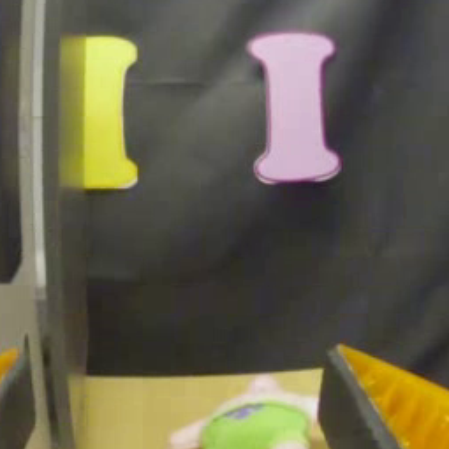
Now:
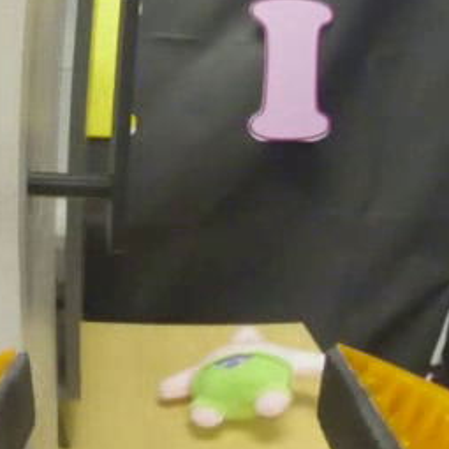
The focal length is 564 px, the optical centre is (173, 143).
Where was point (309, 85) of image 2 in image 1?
[315, 121]
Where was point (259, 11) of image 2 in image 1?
[257, 48]
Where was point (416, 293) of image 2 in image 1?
[445, 329]
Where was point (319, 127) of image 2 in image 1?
[329, 165]
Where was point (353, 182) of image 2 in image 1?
[369, 220]
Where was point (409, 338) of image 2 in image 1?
[440, 375]
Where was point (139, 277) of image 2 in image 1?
[149, 331]
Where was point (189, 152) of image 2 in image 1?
[194, 199]
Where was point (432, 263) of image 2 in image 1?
out of view
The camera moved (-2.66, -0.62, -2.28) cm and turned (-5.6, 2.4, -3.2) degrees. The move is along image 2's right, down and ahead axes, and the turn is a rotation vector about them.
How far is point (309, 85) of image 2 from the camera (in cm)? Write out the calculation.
In image 1: (315, 121)
Lens distortion: too large to triangulate
Depth ≈ 85.0 cm
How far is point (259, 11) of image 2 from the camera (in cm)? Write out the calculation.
In image 1: (257, 48)
Lens distortion: too large to triangulate
Depth ≈ 81.9 cm
